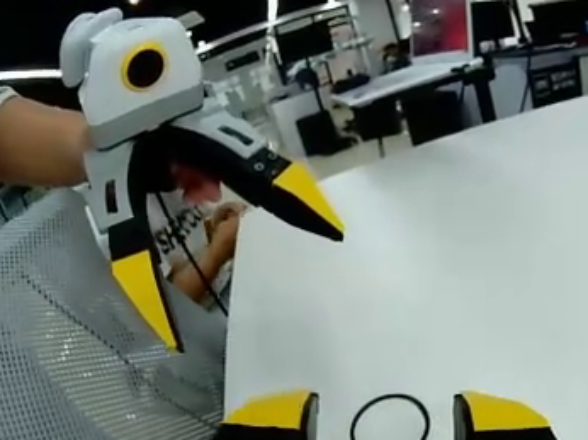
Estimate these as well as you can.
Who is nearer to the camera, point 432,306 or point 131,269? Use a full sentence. Of point 432,306 and point 131,269, the camera is closer to point 131,269.
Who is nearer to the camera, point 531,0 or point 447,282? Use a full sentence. Of point 531,0 and point 447,282, the camera is closer to point 447,282.
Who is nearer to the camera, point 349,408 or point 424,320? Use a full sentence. Of point 349,408 and point 424,320, the camera is closer to point 349,408.
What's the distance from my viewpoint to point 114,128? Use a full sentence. Point 114,128 sits 18.6 cm from the camera.
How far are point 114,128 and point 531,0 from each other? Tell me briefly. Straight-line distance, point 114,128 to point 531,0: 408.1 cm.
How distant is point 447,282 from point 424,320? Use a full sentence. The real-world distance between point 424,320 and point 447,282 is approximately 4.1 cm.
